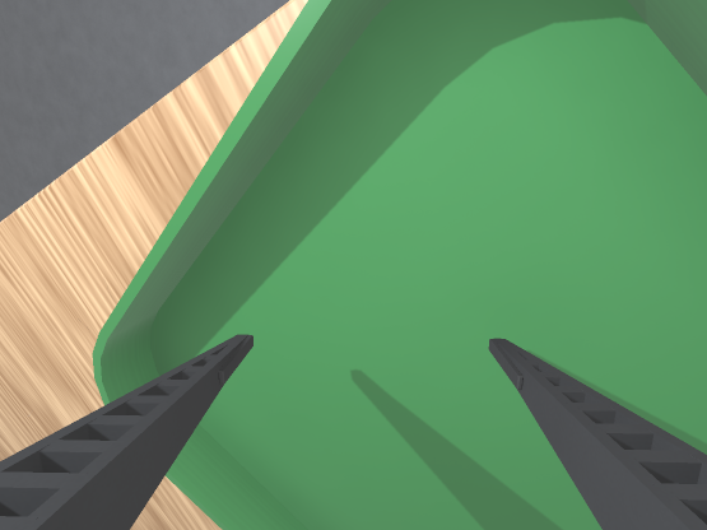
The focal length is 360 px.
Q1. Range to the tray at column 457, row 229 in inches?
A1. I'd estimate 5.7 in.

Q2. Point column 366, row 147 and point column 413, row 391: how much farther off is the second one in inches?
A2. About 1.4 in further away.

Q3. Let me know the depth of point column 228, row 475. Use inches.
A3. It's about 9.6 in away.

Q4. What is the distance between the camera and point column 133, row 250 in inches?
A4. Approximately 8.6 in.

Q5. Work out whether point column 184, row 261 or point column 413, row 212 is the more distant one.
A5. It's point column 184, row 261.

